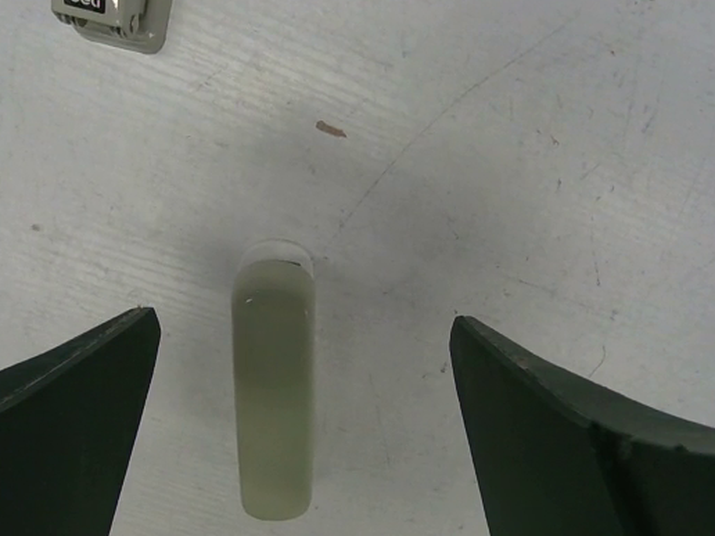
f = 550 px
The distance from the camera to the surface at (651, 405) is 0.257 meters.
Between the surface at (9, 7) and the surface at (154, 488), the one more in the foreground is the surface at (9, 7).
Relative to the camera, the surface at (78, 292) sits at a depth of 0.216 meters.
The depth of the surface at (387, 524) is 0.258 meters.
